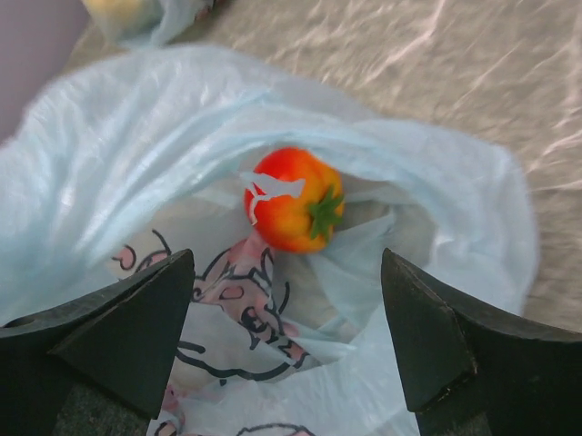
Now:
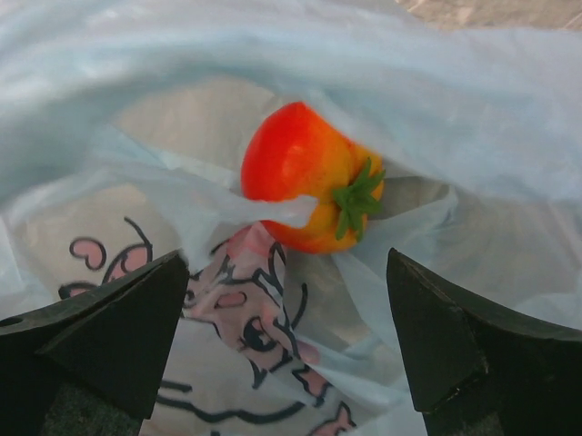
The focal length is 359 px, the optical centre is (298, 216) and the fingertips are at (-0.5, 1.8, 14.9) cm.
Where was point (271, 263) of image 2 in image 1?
[263, 264]
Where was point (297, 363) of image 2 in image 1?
[282, 341]
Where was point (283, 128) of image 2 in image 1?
[273, 165]
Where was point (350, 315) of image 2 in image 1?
[322, 302]
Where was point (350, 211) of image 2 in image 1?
[320, 221]
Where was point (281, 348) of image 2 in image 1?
[270, 329]
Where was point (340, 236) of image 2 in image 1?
[313, 237]
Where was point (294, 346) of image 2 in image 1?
[280, 326]
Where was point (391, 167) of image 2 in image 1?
[349, 194]
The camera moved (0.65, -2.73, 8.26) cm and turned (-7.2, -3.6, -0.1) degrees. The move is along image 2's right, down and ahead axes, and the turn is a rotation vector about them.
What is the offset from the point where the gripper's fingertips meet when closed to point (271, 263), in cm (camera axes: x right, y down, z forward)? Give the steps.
In image 1: (263, 264)
Lens distortion: small
Without the rotation = (263, 264) rotated by (7.2, 3.6, 0.1) degrees = (286, 218)
Disparity in y = 218 - 263 = -45 px
Pixels from centre = 218 - 216 = 2 px
Depth = (focal length * move down - pixels from centre * move ahead) / disparity = (359 * (-2.73) - 2 * 8.26) / (-45) = (-980.07 - 16.52) / (-45) = -996.59 / (-45) = 22.1 cm
Right of the camera = (x - centre x) * depth / focal length = (271 - 298) * 22.1 / 359 = -1.7 cm
Down from the camera = (y - centre y) * depth / focal length = (263 - 216) * 22.1 / 359 = 2.9 cm
Offset = (right, down, depth) - fingertips = (-1.7, 2.9, 22.1) - (-0.5, 1.8, 14.9) = (-1.2, 1.1, 7.2) cm
Would closing now pinch that exact spot? no
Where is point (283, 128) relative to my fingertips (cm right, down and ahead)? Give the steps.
In image 1: (273, 165)
Lens distortion: small, but the shift is too small to rely on once the turn is undone
Depth ≈ 17.7 cm
Right of the camera = (x - centre x) * depth / focal length = (283 - 298) * 17.7 / 359 = -0.7 cm
Down from the camera = (y - centre y) * depth / focal length = (128 - 216) * 17.7 / 359 = -4.3 cm
Offset = (right, down, depth) - fingertips = (-0.7, -4.3, 17.7) - (-0.5, 1.8, 14.9) = (-0.2, -6.1, 2.8) cm
Would closing now pinch that exact spot? no
